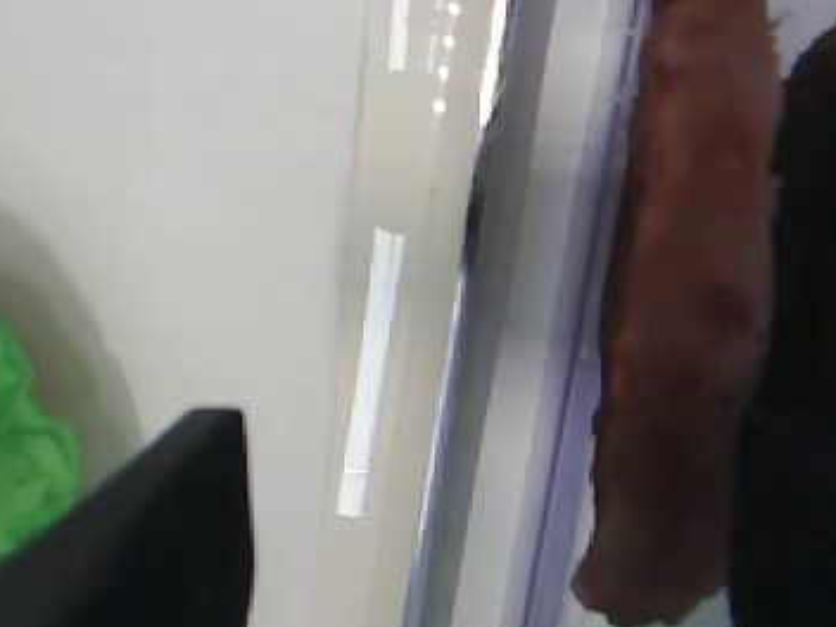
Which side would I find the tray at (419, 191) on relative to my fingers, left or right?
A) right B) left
B) left

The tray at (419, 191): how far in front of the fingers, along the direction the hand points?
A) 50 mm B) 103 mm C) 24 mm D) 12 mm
B) 103 mm

